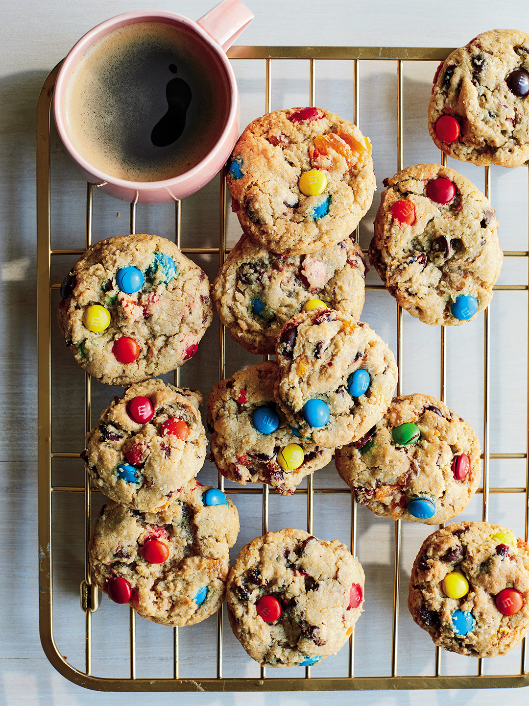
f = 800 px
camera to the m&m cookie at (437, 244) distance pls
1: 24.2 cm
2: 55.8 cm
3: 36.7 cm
3: 36.7 cm
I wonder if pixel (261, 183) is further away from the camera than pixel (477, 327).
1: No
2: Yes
1: No
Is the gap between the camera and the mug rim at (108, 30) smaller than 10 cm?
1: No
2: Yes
1: No
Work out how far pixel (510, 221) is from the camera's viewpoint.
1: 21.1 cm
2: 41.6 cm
2: 41.6 cm
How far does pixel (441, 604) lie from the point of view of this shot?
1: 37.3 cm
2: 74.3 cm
1: 37.3 cm
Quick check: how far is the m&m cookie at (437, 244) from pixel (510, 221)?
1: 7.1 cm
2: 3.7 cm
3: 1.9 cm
1: 7.1 cm
